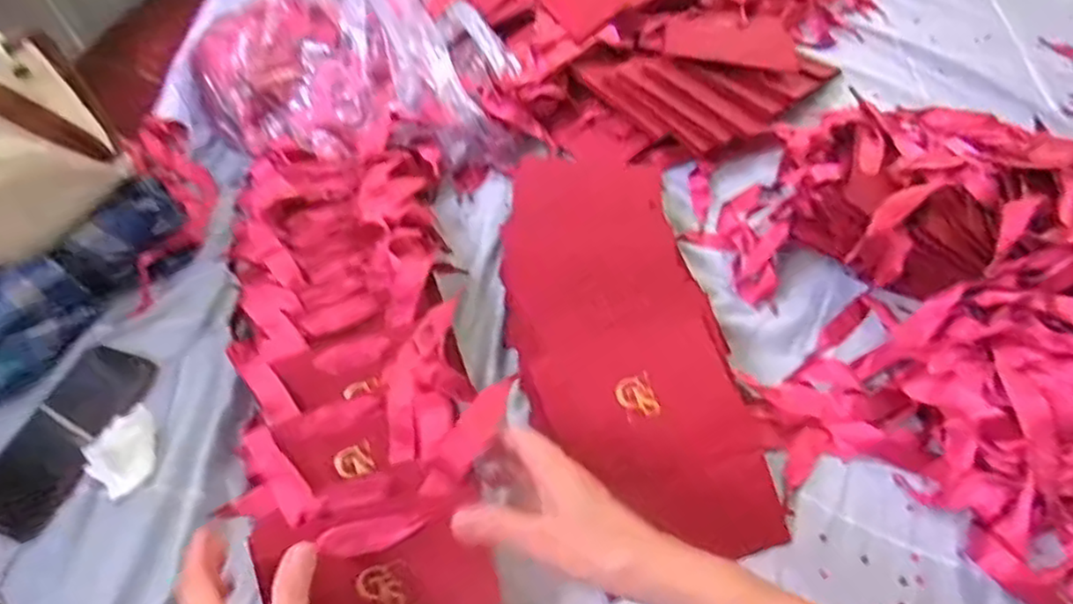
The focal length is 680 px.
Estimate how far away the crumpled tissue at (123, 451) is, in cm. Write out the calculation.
Opposite edges: (86, 473), (151, 413)
Physical size ≈ 7.1 cm
Size in the image = √((151 − 86)² + (473 − 413)²) = 88 px
Distance = focal length × physical size / size in the image = 680 × 7.1 / 88 = 54.9 cm
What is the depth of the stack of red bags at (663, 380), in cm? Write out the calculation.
Opposite edges: (543, 158), (712, 552)
Physical size ≈ 36.0 cm
Size in the image = √((712 − 543)² + (552 − 158)²) = 429 px
Distance = focal length × physical size / size in the image = 680 × 36.0 / 429 = 57.1 cm
